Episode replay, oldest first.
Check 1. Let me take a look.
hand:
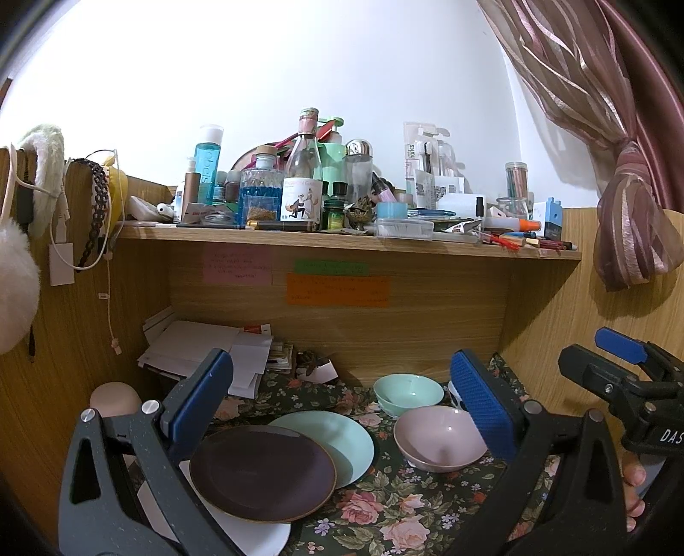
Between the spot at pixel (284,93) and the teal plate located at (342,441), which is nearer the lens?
the teal plate located at (342,441)
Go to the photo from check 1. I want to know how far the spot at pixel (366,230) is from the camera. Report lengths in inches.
12.5 inches
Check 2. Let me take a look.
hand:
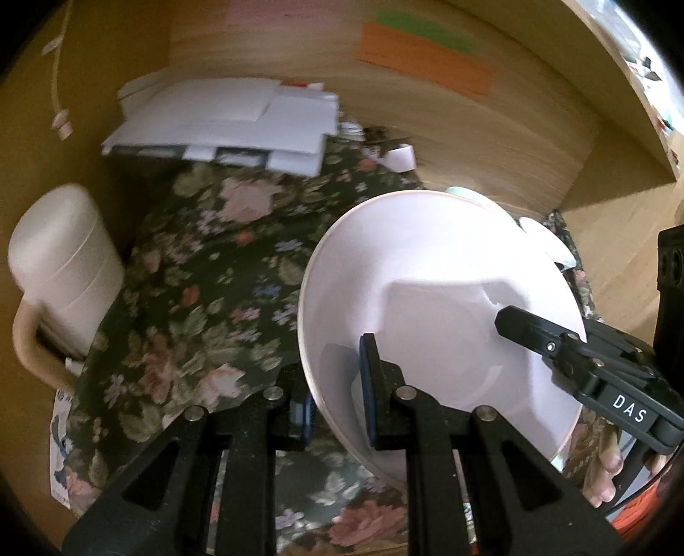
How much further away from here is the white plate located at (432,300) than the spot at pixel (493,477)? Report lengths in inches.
4.4 inches
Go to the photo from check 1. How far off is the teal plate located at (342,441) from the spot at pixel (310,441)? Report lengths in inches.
2.7 inches
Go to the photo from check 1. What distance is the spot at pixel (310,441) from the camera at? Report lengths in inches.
13.3 inches
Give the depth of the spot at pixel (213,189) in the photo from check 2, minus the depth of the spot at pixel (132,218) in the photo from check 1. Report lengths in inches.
-1.9 inches
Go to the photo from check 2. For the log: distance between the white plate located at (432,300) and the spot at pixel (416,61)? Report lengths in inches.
12.6 inches
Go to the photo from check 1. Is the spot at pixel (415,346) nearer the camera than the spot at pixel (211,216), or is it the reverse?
the spot at pixel (211,216)
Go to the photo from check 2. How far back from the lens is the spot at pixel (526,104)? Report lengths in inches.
11.0 inches
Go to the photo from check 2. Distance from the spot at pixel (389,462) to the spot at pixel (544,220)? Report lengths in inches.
24.9 inches
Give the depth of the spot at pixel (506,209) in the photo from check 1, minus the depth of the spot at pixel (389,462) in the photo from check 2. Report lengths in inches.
13.3 inches
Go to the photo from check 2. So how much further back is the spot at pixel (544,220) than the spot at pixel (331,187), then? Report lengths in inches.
8.2 inches
